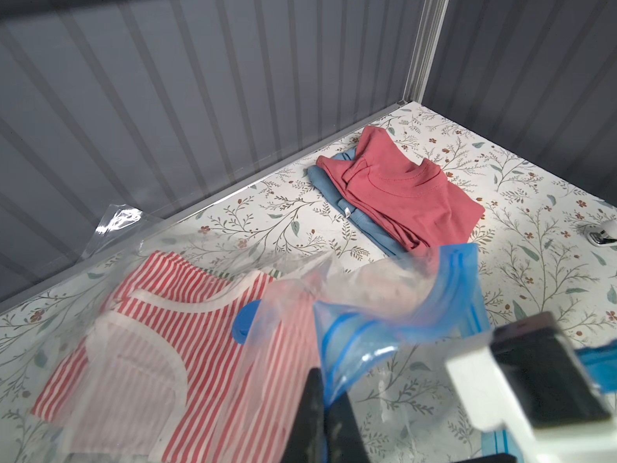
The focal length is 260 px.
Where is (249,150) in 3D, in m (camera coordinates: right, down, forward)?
(-0.114, -0.148, 0.521)

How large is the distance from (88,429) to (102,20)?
40.9 centimetres

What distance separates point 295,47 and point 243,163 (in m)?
0.214

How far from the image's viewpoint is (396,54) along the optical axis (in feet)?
1.970

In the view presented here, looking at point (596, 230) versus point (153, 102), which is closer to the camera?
point (153, 102)

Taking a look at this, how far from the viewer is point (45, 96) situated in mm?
320

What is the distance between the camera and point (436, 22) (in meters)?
0.580

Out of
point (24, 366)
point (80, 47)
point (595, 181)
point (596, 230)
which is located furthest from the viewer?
point (595, 181)

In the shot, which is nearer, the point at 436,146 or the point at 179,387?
the point at 179,387

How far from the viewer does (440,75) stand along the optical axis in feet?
2.094

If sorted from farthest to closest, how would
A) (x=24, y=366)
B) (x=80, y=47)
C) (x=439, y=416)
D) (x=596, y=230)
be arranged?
(x=596, y=230), (x=24, y=366), (x=80, y=47), (x=439, y=416)

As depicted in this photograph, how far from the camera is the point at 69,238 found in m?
0.422

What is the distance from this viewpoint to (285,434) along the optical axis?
0.757ft

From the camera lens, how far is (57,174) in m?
0.368

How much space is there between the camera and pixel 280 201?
1.594ft

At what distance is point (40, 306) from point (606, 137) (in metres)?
0.940

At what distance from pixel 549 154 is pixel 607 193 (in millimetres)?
119

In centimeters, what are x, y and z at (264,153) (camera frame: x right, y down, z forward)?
(-8.8, -15.0, 54.7)

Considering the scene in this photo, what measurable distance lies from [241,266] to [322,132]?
1.186 ft

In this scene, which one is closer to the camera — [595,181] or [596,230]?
[596,230]

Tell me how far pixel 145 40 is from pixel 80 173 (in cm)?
19.1

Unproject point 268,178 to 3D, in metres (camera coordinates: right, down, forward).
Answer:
(-0.078, -0.098, 0.523)

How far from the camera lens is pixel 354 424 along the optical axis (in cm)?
6.9
